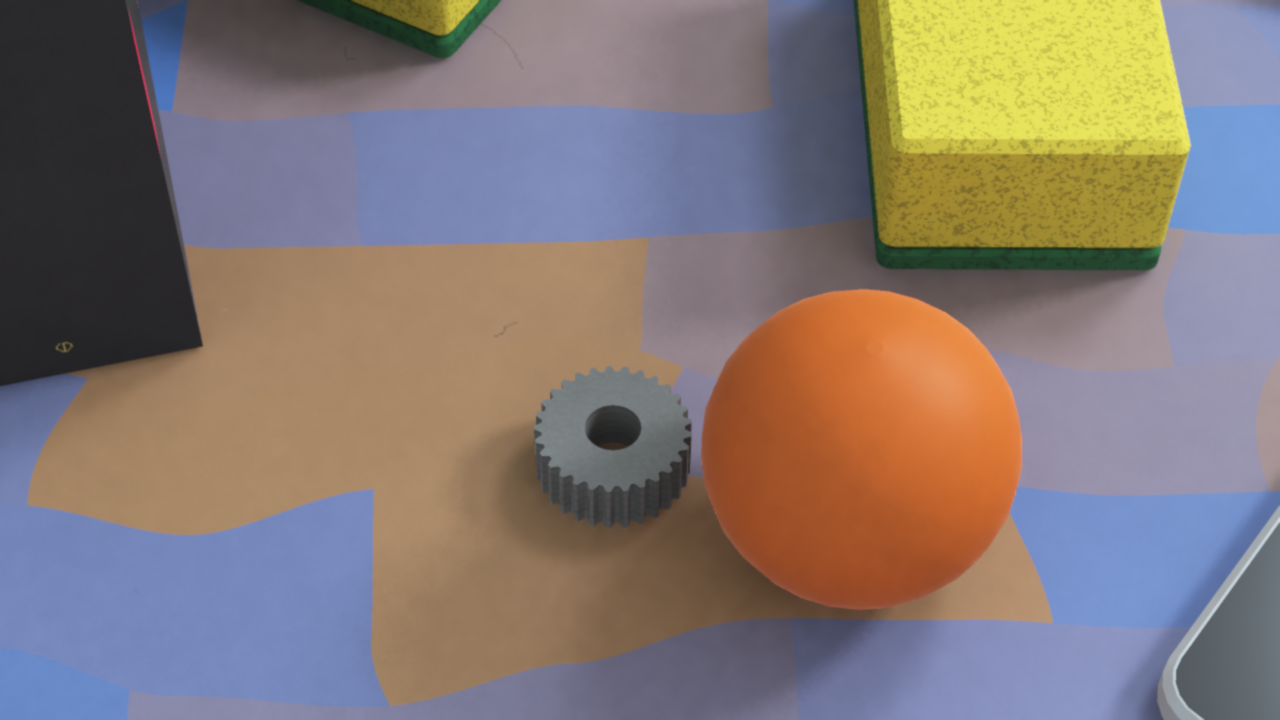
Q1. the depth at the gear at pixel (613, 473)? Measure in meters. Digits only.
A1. 0.419

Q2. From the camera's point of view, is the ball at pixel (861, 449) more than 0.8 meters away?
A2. No.

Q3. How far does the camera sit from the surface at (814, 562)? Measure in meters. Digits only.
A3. 0.383

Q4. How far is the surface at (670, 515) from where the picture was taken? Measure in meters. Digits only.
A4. 0.427

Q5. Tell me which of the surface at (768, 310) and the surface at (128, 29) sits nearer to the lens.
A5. surface at (128, 29)

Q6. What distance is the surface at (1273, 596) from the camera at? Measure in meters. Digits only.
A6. 0.407

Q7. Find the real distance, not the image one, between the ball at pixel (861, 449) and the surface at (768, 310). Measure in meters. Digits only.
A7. 0.090

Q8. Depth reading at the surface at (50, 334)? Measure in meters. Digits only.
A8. 0.437

